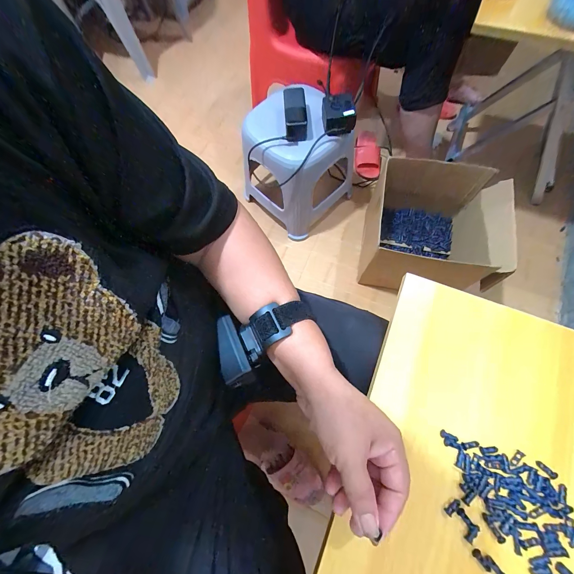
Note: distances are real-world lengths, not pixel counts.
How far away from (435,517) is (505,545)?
61 mm

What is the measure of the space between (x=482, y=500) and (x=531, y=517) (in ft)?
0.143

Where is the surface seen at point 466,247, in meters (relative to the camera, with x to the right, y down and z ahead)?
(0.576, -0.126, 0.835)

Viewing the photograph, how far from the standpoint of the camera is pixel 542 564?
0.230 meters

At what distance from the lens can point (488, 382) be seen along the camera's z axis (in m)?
0.278

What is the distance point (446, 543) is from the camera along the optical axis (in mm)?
238

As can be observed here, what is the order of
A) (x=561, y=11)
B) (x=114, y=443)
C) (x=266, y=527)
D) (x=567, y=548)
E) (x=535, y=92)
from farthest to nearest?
(x=535, y=92), (x=561, y=11), (x=266, y=527), (x=567, y=548), (x=114, y=443)

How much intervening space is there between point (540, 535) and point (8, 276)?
1.502ft

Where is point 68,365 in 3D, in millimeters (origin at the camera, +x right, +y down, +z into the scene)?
(-133, 48, 158)

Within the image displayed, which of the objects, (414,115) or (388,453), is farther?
(414,115)

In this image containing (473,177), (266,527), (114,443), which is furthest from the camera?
(473,177)

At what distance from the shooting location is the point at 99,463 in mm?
192

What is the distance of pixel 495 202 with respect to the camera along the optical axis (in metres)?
0.723

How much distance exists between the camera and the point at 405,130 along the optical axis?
0.907 metres

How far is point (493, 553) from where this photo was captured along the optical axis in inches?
9.21

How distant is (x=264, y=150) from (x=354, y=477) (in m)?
0.696

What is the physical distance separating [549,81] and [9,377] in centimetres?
138.0

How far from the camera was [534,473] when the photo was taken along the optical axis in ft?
0.825

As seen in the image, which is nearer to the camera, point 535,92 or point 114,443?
point 114,443

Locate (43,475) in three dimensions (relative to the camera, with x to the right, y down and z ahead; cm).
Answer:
(-16.0, 12.4, 17.2)

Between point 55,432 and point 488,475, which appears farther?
point 488,475

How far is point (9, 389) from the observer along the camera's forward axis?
0.142m

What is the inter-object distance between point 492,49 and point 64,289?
863 millimetres
